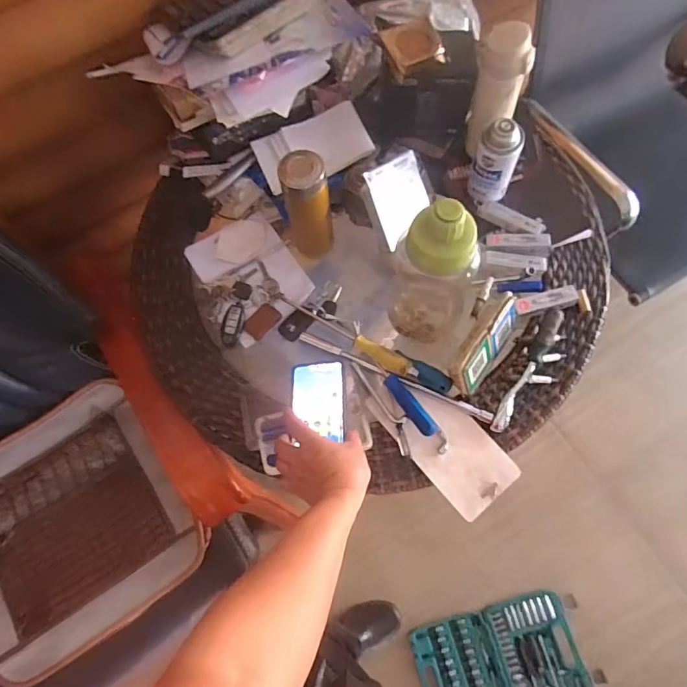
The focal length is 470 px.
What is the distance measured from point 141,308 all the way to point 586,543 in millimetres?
1295

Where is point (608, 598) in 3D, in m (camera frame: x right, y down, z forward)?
(0.717, 0.691, 1.277)

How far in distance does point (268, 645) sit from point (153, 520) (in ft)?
2.039

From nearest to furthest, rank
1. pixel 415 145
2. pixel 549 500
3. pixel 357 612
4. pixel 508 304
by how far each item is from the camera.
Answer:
pixel 508 304
pixel 415 145
pixel 357 612
pixel 549 500

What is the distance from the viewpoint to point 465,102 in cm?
76.0

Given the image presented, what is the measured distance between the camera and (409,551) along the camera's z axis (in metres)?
1.373

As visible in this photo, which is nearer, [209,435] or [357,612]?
[209,435]

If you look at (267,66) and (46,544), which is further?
(46,544)

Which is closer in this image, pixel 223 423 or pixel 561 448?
pixel 223 423

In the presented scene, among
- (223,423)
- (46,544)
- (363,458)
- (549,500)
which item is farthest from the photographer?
(549,500)

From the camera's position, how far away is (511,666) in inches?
48.04

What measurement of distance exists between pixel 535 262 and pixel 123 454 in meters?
0.845

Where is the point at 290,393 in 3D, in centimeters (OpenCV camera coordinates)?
(-7.9, 7.3, 69.8)

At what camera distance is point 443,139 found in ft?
2.708

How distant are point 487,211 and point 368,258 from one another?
0.231m

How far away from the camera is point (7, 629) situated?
86.6 centimetres

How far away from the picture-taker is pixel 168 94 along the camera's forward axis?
2.329 feet

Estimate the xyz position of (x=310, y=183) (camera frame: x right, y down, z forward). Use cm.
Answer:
(-4.5, -21.8, 64.2)

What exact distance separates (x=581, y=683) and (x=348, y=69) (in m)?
1.537

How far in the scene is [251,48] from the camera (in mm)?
682

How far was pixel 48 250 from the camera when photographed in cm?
97.4

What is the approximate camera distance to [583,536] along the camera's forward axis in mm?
1316

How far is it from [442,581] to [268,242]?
1.072 meters
